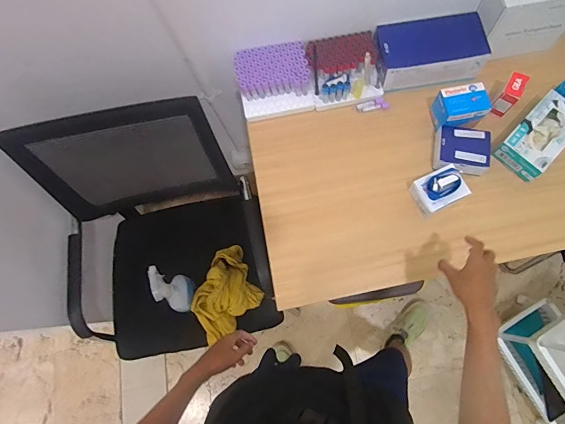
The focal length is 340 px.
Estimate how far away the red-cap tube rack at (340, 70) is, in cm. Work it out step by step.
Edge pixels: (339, 35), (350, 104)
Physical size ~ 16.9 cm
Size in pixels = sqrt((350 - 339)**2 + (104 - 35)**2) = 70 px
Depth = focal length * physical size / size in pixels = 340 * 16.9 / 70 = 82.1 cm
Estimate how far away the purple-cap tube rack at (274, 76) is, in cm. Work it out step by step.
Edge pixels: (238, 89), (313, 75)
Physical size ~ 18.5 cm
Size in pixels = sqrt((313 - 238)**2 + (89 - 75)**2) = 76 px
Depth = focal length * physical size / size in pixels = 340 * 18.5 / 76 = 82.8 cm
